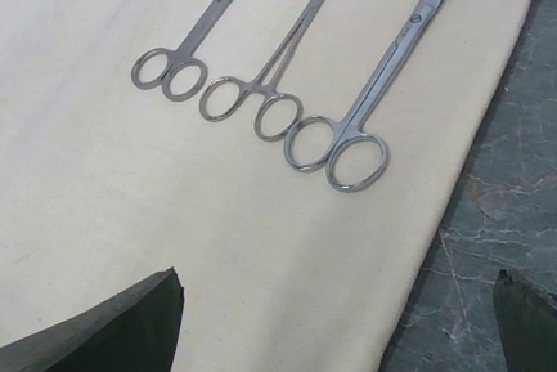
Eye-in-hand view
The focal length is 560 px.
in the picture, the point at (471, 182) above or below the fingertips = above
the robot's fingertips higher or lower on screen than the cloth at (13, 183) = lower
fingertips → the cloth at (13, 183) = 25.3 cm
